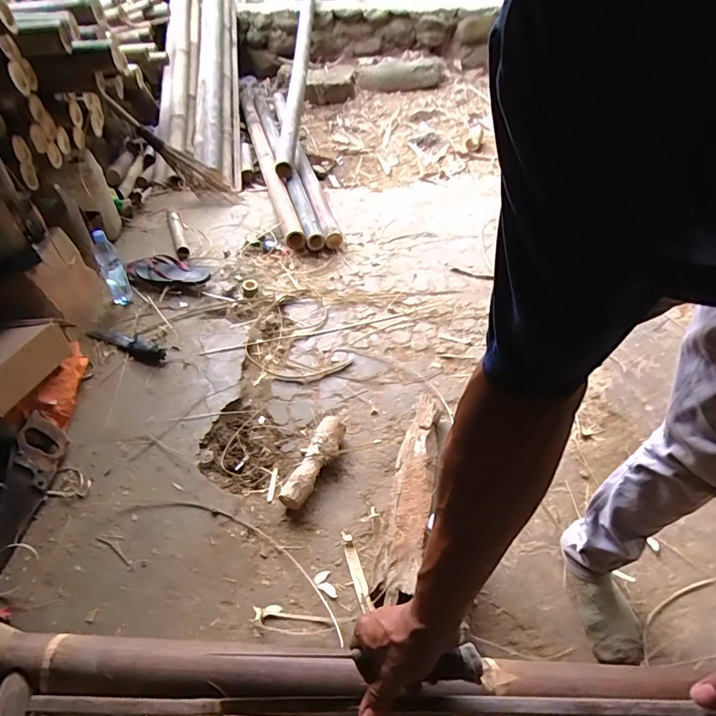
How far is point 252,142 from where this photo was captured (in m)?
2.330

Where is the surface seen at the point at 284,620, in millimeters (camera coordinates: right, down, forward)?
(-143, 510, 837)

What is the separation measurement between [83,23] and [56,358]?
3.139ft

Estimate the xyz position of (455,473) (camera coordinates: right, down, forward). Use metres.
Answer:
(0.077, 0.095, 0.371)

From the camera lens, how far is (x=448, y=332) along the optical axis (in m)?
1.468

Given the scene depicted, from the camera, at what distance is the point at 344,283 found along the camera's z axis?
1.631 m

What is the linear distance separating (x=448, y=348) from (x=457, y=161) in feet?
4.528

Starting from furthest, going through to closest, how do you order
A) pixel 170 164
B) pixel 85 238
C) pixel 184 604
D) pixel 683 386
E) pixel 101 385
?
1. pixel 170 164
2. pixel 85 238
3. pixel 101 385
4. pixel 184 604
5. pixel 683 386

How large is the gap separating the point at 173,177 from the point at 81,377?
109.5cm

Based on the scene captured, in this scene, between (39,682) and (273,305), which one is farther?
(273,305)

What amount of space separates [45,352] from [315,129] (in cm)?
195.3

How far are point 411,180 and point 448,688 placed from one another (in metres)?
2.194

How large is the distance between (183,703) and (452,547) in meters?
0.339

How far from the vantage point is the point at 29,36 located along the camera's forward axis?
1094 millimetres

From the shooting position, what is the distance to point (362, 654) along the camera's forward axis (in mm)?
435

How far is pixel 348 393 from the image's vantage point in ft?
4.140

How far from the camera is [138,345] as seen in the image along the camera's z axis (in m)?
1.286

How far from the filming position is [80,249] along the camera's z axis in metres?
1.347

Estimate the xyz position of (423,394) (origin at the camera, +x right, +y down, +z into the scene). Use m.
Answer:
(0.173, 0.106, 1.275)

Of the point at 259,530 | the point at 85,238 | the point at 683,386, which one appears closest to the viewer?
the point at 683,386

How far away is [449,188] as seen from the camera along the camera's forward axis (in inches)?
85.42

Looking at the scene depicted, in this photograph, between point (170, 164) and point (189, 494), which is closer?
point (189, 494)

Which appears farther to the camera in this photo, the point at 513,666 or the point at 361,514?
the point at 361,514
